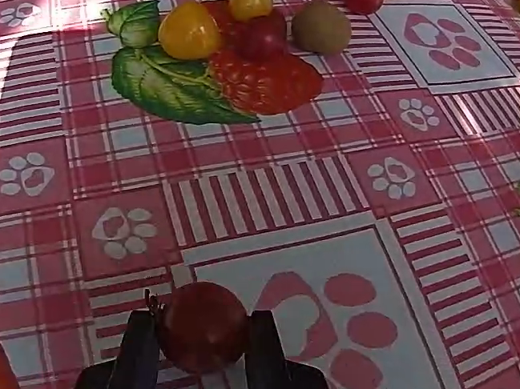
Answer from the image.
Viewing this photo on a small screen that starts at the top and scrolls down, which of the dark red cherry tomato near column 203, row 327 or the kiwi comes into view last?
A) the kiwi
B) the dark red cherry tomato
Answer: B
If rows were numbered upward starting from the bottom edge, which of the dark red cherry tomato near column 203, row 327 or the yellow tomato near column 191, row 30 would be in a higher-numbered row?
A) the yellow tomato
B) the dark red cherry tomato
Answer: A
With depth measured from the camera, does `depth(the kiwi) < depth(the dark red cherry tomato near column 203, row 327)` hold?
A) no
B) yes
Answer: A
If the dark red cherry tomato near column 203, row 327 is dragged toward the kiwi, which side of the dark red cherry tomato near column 203, row 327 trails, right or left?
A) right
B) left
Answer: B
Imagine a barrier running down the right edge of the frame. Which would be nearer to it sideways, the dark red cherry tomato near column 203, row 327 or the kiwi?
A) the kiwi
B) the dark red cherry tomato
Answer: A
